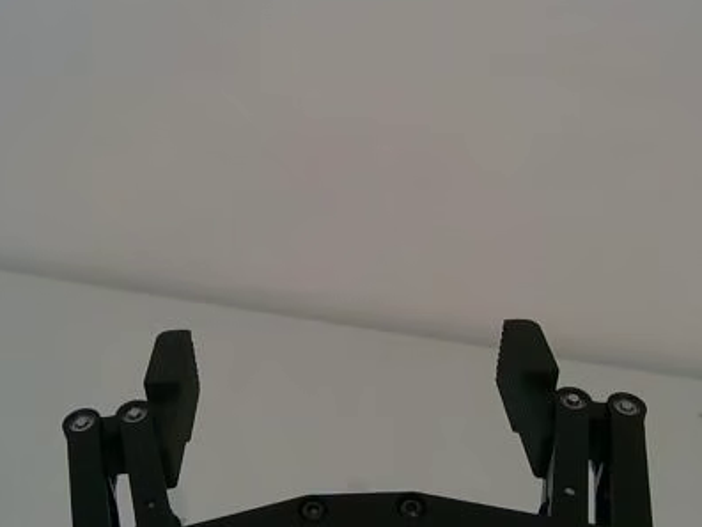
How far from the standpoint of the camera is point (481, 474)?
1.086 ft

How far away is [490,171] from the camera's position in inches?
15.91

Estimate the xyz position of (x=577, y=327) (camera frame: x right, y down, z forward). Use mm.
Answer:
(140, 40, 438)

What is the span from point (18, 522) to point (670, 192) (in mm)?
366

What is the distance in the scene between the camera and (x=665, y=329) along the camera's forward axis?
42.9cm

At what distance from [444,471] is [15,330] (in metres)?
0.253

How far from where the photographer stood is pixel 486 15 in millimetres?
365

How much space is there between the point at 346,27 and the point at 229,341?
189mm

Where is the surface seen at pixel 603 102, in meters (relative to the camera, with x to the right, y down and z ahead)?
(0.134, -0.086, 0.376)

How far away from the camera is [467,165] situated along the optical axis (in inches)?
15.93

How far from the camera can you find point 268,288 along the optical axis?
0.469m

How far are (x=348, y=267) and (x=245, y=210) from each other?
0.247 ft

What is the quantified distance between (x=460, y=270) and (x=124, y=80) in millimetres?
236

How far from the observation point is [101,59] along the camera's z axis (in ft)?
1.364

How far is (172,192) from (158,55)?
3.43 inches

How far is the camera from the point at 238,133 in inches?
16.60

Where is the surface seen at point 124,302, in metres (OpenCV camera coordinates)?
(-0.143, 0.025, 0.433)

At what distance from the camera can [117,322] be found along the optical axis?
41.5cm
